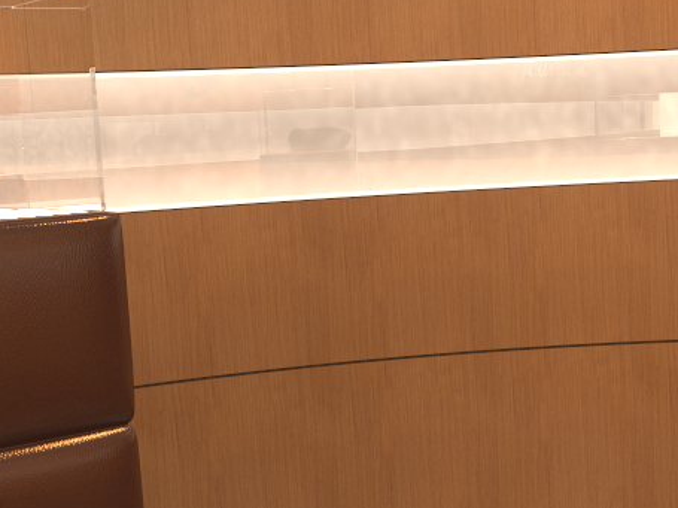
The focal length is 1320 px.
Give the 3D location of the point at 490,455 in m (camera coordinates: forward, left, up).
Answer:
(4.23, -0.49, -0.65)

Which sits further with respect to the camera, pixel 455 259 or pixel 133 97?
pixel 455 259

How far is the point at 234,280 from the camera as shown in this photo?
400 centimetres

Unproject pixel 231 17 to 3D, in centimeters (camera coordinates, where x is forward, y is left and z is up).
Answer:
(395, 32, 70)

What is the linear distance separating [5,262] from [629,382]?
2203mm

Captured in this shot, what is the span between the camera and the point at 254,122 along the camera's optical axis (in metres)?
4.00

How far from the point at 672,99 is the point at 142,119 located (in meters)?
1.64

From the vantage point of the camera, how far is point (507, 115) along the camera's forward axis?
4.15 m

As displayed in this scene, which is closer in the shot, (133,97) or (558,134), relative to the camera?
(133,97)

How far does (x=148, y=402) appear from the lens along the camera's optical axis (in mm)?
3925

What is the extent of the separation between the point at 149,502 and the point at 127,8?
4.77 ft

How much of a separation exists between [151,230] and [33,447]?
1129mm

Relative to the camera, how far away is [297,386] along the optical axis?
13.4 ft

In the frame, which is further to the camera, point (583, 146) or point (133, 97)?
point (583, 146)

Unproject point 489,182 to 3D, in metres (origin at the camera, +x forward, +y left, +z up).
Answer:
(4.16, -0.47, 0.22)

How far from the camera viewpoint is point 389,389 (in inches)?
164

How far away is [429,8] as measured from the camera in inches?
161

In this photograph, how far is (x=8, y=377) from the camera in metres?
2.82

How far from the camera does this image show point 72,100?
2.94 m

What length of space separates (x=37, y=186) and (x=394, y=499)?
1802mm

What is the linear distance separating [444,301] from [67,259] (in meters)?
1.58
